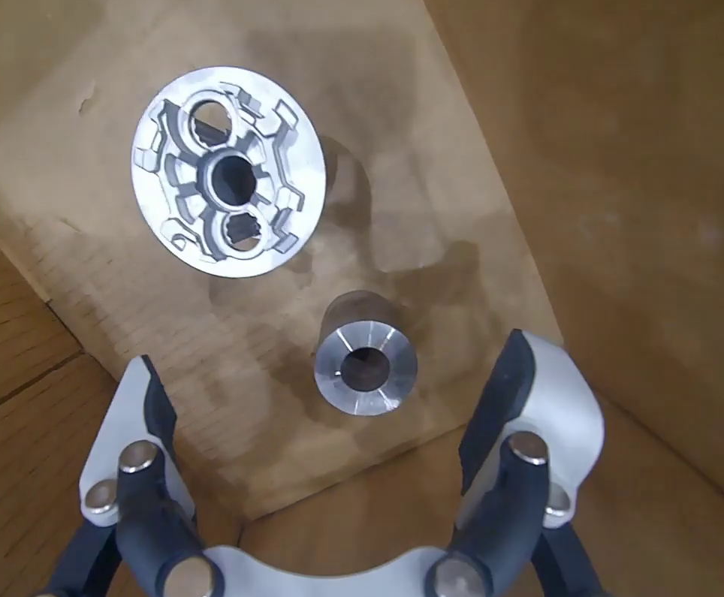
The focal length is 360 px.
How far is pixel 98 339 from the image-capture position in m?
0.183

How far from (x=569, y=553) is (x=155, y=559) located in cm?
8.2

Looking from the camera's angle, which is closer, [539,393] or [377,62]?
[539,393]

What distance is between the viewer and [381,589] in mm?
56

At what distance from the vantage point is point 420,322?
0.612 feet

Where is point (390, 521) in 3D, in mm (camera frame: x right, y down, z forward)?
(14, 111, 174)

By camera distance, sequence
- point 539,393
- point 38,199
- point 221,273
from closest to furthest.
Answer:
point 539,393 < point 221,273 < point 38,199

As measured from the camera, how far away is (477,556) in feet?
0.193

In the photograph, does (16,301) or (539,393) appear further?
(16,301)

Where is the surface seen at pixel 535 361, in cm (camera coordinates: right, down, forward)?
(4.1, 1.5, 8.6)

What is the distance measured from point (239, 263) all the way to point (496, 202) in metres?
0.120

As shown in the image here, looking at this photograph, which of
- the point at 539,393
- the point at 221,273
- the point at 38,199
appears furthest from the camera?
the point at 38,199

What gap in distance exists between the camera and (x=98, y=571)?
6.7 centimetres

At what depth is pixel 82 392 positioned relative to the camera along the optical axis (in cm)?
17.6

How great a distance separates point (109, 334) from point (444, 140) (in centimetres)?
19.1

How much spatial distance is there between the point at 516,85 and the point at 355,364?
0.114 metres

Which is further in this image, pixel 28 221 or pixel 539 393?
pixel 28 221

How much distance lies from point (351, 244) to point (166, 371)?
0.396 feet

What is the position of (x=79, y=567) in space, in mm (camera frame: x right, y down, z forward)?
(-57, 54, 65)

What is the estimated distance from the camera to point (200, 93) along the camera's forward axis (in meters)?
0.100

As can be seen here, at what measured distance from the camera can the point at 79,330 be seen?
7.14 inches

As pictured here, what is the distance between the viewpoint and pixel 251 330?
7.25 inches

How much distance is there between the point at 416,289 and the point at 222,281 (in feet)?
0.313
